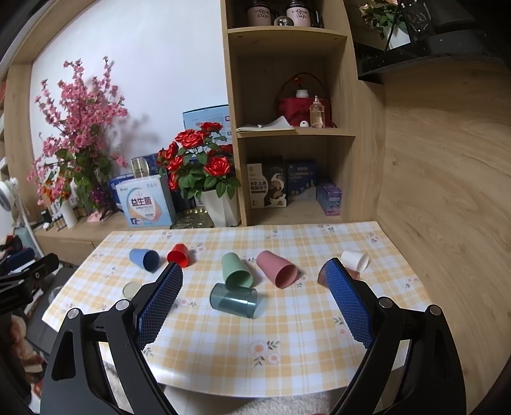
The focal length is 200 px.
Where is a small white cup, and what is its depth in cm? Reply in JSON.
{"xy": [357, 261], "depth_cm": 46.0}
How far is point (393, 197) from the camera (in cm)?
56.9
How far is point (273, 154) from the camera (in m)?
0.981
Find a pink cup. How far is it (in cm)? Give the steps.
Position in the image: (267, 258)
Edge pixels: (267, 277), (285, 258)
Span in the image = √((285 - 267)² + (277 - 258)²) = 26 px
Real span ≈ 6.5 cm
Depth = focal length · real span / span in the image = 200 · 6.5 / 26 = 50.0 cm
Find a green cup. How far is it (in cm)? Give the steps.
Position in the image: (233, 267)
Edge pixels: (222, 272), (247, 269)
Span in the image = √((247 - 222)² + (272 - 269)²) = 25 px
Real span ≈ 6.3 cm
Depth = focal length · real span / span in the image = 200 · 6.3 / 25 = 50.4 cm
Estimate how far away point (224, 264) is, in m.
0.507
